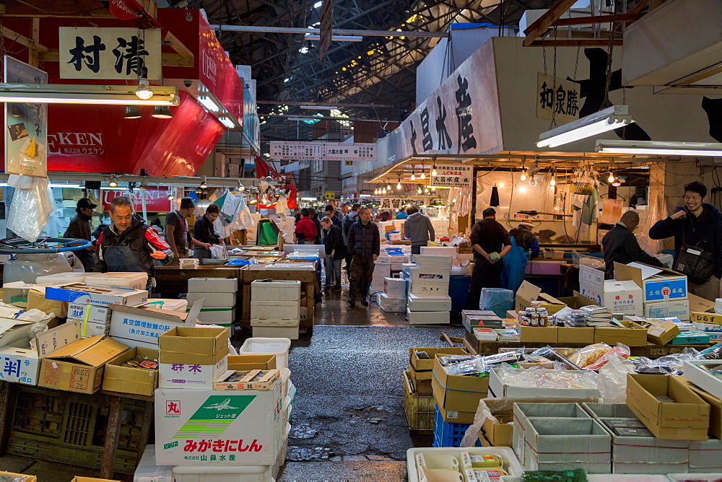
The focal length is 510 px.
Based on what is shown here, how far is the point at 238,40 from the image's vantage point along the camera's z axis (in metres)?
18.5

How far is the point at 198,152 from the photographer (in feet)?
38.7

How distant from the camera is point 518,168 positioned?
12.5 metres

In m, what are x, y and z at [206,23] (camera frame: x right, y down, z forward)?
(-2.43, -3.41, 7.98)

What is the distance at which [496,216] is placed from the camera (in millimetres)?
13047

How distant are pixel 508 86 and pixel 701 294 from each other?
3.94 m

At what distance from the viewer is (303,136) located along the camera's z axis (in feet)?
155

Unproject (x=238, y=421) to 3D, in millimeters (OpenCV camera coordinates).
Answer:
(-762, 1127, 3174)

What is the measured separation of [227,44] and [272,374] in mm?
17028

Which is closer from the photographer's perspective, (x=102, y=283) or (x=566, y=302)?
(x=102, y=283)

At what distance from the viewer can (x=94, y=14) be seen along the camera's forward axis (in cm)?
554

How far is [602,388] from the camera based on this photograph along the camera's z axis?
10.2ft

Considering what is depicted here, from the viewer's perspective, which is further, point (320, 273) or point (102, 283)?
point (320, 273)

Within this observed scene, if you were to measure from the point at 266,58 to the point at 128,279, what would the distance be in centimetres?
1725

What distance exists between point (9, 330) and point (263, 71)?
22.0 metres

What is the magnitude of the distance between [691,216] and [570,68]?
310 cm

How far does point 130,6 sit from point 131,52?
0.43 m

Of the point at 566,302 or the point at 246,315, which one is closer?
the point at 566,302

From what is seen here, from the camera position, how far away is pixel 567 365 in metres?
3.72

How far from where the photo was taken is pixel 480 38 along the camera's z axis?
1309cm

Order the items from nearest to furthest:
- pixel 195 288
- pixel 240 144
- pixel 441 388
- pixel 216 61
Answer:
1. pixel 441 388
2. pixel 195 288
3. pixel 216 61
4. pixel 240 144

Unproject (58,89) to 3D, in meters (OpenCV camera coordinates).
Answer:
(-2.30, -1.15, 3.87)

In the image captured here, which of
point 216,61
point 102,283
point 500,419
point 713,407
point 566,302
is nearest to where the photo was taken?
point 713,407
